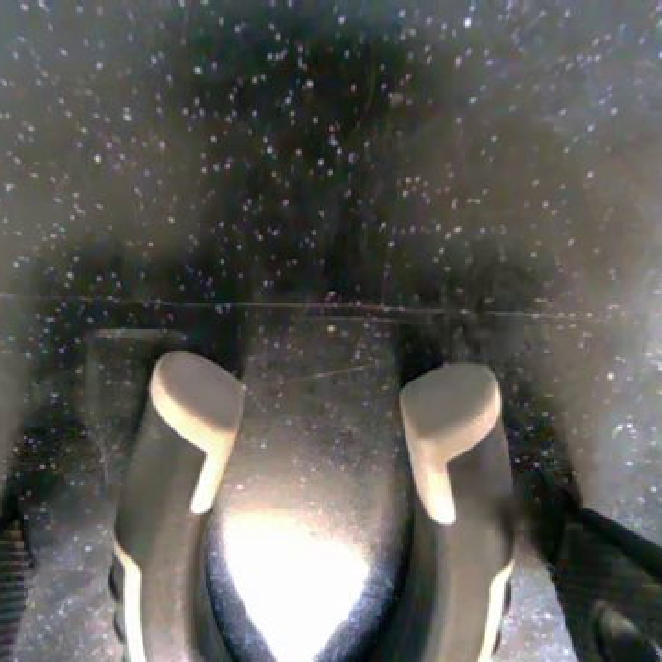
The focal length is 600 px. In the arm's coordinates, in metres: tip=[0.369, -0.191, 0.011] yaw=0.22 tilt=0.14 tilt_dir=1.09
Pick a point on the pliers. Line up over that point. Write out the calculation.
Pliers: at (192, 451)
Where the gripper would land: (277, 551)
Error right in the picture ~ -0.011 m
Error up in the picture ~ 0.027 m
Picture right, in the arm's axes = (cos(yaw), sin(yaw)) = (cos(0.22), sin(0.22)) = (0.976, 0.218)
Picture up, in the arm's axes = (-sin(yaw), cos(yaw)) = (-0.218, 0.976)
Move = error right * picture right + error up * picture up = -0.011 * (0.976, 0.218) + 0.027 * (-0.218, 0.976) = (-0.017, 0.024) m
Goal = tip + move = (0.369, -0.191) + (-0.017, 0.024) = (0.352, -0.167) m
Distance to move = sqrt((-0.017)**2 + 0.024**2) = 0.029 m
Lined up before the move (within 0.02 m)? 0.029 >= 0.02, so no
